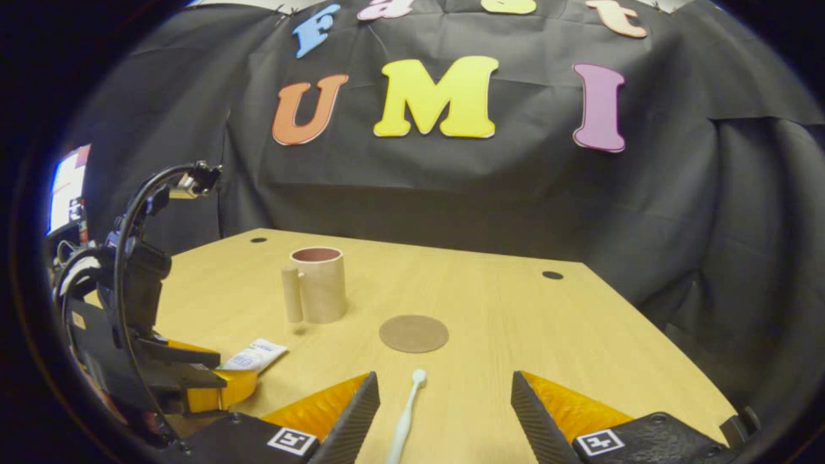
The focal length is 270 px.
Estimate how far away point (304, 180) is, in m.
0.748
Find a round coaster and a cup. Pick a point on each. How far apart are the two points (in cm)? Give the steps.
Round coaster: at (415, 334), depth ~ 33.6 cm
Cup: at (313, 278), depth ~ 30.1 cm
Difference across the image ~ 14.7 cm
Depth difference = 33.6 - 30.1 = 3.5 cm
Total distance = sqrt(difference across the image**2 + depth difference**2) = sqrt(14.7**2 + 3.5**2) = 15.1 cm
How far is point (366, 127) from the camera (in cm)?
69.2
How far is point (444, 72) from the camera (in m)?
0.619
